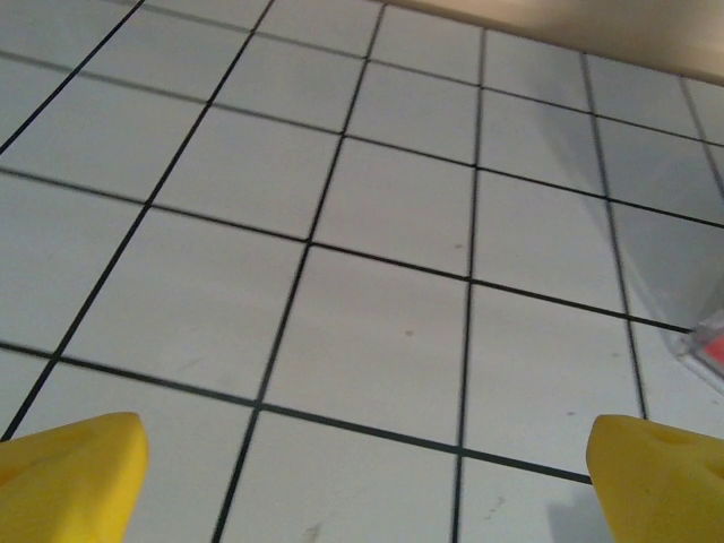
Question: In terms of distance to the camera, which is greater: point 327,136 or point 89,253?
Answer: point 327,136

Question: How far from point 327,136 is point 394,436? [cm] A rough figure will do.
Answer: around 21 cm

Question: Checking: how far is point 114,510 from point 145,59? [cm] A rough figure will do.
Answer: around 35 cm

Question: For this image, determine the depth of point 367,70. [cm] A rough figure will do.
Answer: around 37 cm

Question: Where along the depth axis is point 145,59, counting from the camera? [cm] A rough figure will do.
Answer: around 34 cm

